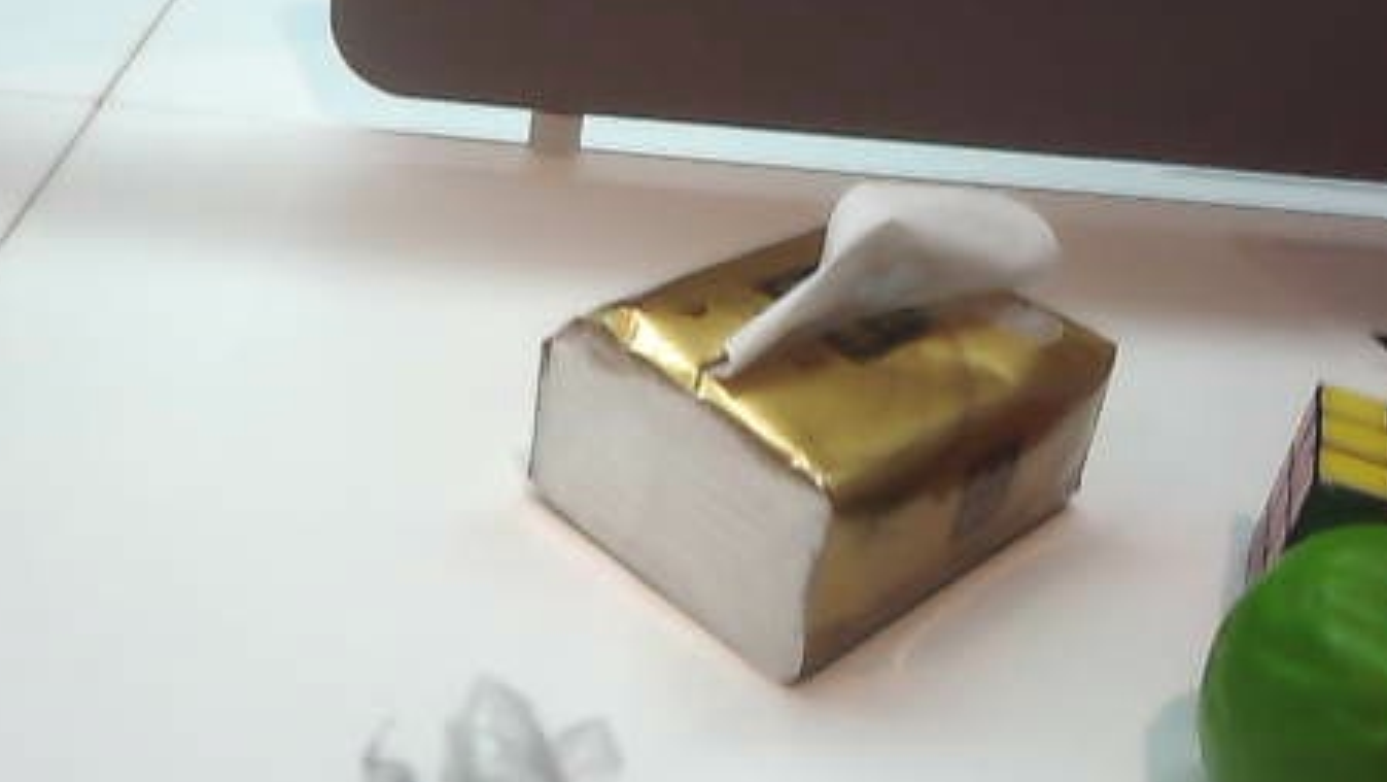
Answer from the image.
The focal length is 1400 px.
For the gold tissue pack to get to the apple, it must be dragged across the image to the right.
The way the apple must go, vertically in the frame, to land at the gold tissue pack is up.
